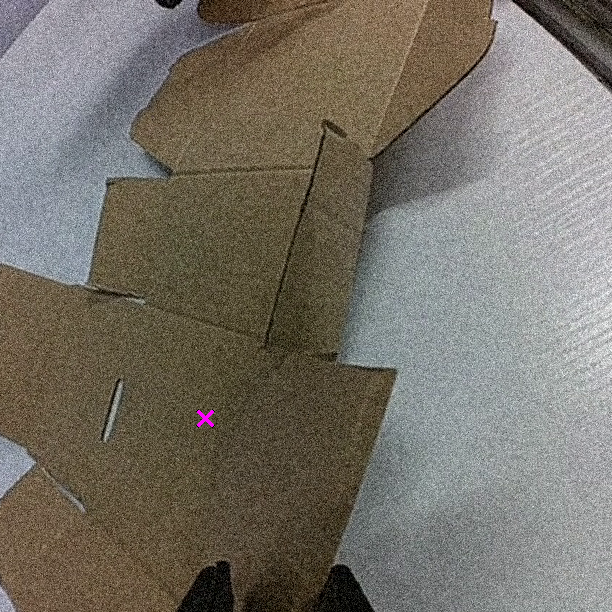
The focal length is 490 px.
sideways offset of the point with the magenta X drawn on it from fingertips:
left by 0.024 m
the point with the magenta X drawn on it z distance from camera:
0.168 m
